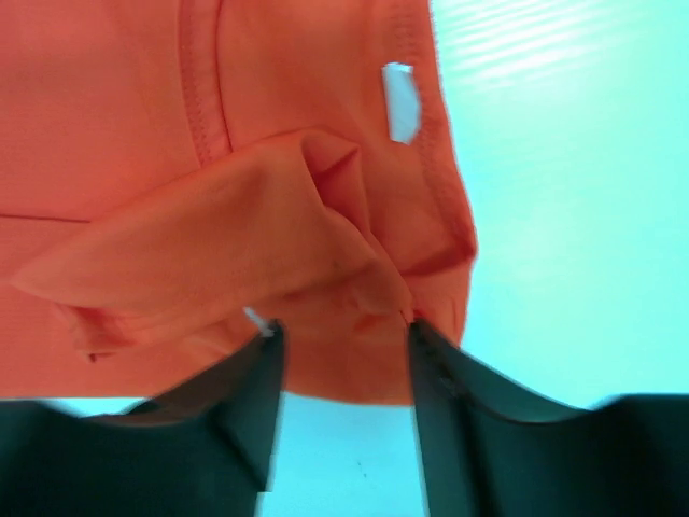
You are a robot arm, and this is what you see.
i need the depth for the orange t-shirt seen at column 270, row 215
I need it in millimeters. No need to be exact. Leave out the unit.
162

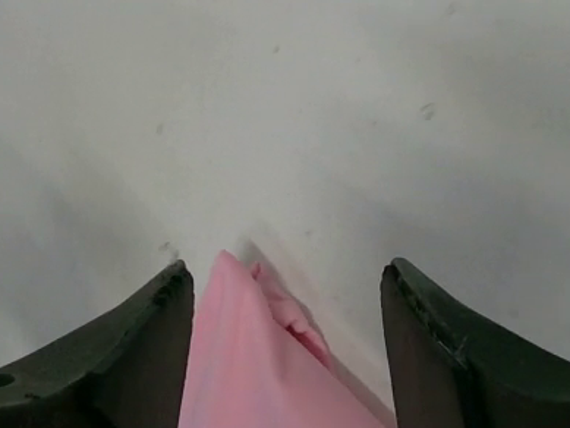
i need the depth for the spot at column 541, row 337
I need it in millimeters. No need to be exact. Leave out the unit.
210

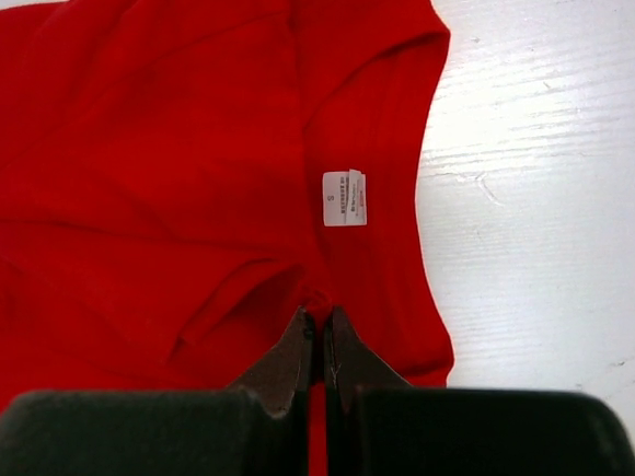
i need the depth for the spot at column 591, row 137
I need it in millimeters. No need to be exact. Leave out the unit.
194

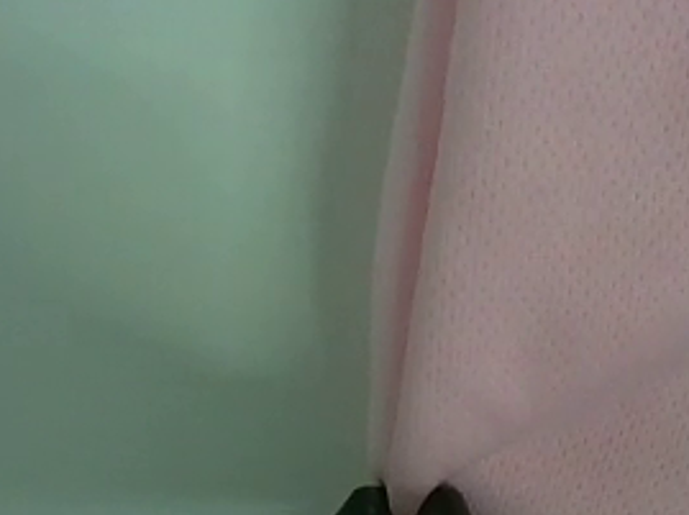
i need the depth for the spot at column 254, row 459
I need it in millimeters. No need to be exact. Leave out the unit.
149

